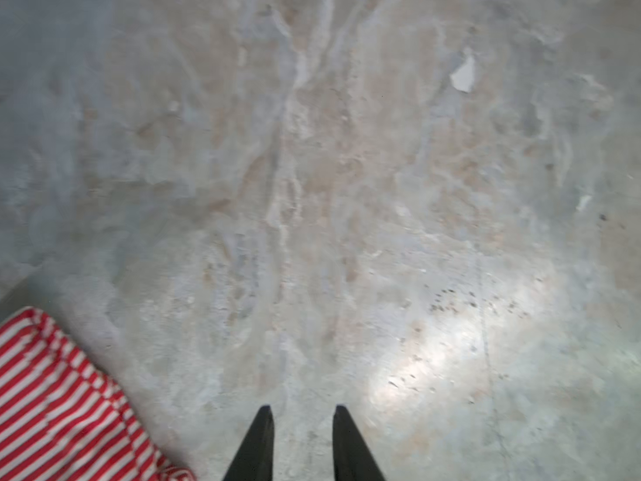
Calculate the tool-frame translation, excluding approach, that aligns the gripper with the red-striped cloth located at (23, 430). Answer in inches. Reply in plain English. Move the gripper 7.2 inches to the left and 3.9 inches down.
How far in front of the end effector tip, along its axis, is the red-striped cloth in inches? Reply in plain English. Estimated 2.6 inches.
